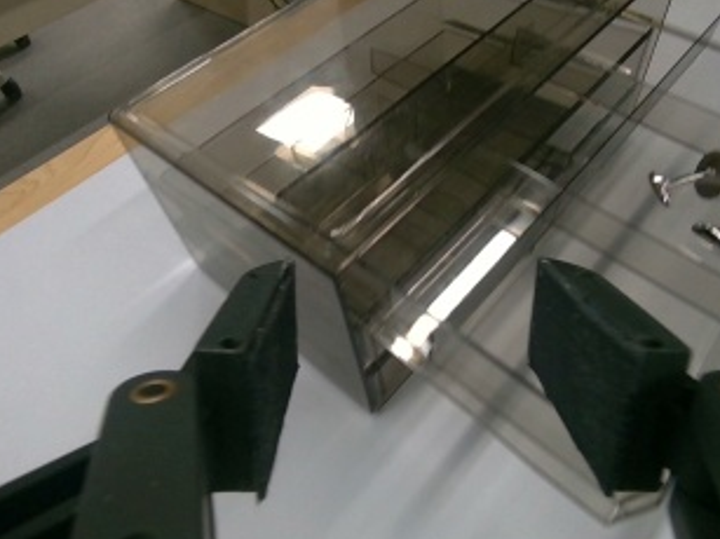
### What's the camera depth reading for the spot at (43, 505)?
a) 1.8 centimetres b) 3.3 centimetres c) 6.2 centimetres
c) 6.2 centimetres

### How far off is the spot at (648, 514) from whoever took this picture?
a) 183.3 centimetres b) 40.3 centimetres c) 18.9 centimetres d) 85.9 centimetres
c) 18.9 centimetres

### Does the spot at (3, 474) appear closer to the camera than the spot at (449, 169) in this picture?
a) No b) Yes
a) No

### What is the depth value of the spot at (41, 352)?
a) 53.1 centimetres b) 26.2 centimetres
b) 26.2 centimetres

### From the camera's point of view, which is nearer: the spot at (315, 434) or the spot at (48, 256)?
a) the spot at (315, 434) b) the spot at (48, 256)
a) the spot at (315, 434)

### Please estimate how far the spot at (41, 352) lies from the spot at (3, 474).
a) 1.4 centimetres b) 0.6 centimetres c) 2.9 centimetres d) 6.1 centimetres
d) 6.1 centimetres

